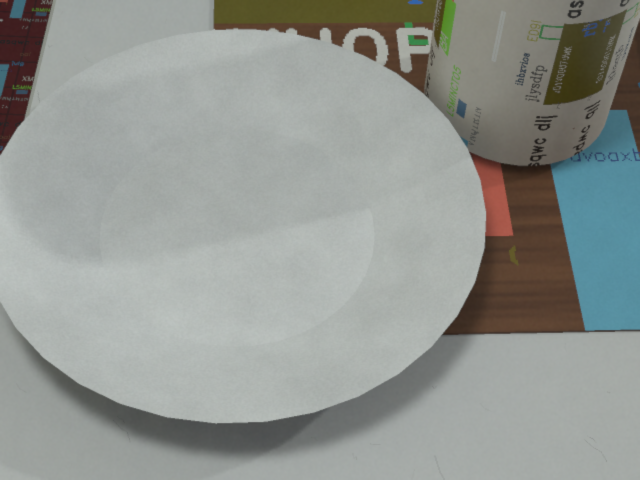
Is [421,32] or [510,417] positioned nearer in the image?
[510,417]

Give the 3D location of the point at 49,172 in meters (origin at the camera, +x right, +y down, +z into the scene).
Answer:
(-0.098, -0.024, 0.436)

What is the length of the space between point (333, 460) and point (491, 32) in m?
0.15

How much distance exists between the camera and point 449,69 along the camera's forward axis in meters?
0.44

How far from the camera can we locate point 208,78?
1.537ft

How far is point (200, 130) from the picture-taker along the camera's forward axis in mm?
463

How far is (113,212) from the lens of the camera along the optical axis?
0.44m

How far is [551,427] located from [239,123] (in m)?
0.17

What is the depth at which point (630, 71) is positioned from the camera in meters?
0.50

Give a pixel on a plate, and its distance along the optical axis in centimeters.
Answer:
[236,226], 43.6 centimeters

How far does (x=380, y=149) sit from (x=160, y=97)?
8.7 cm

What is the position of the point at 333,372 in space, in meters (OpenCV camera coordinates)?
(0.004, 0.043, 0.388)

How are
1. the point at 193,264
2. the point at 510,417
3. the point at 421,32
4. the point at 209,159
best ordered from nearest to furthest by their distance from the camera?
the point at 510,417 → the point at 193,264 → the point at 209,159 → the point at 421,32

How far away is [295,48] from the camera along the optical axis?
472 millimetres

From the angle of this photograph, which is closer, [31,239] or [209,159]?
[31,239]

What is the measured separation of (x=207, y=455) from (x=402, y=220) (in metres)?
0.11

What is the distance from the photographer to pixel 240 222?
1.436 feet

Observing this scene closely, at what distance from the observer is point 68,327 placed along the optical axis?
39.5 centimetres
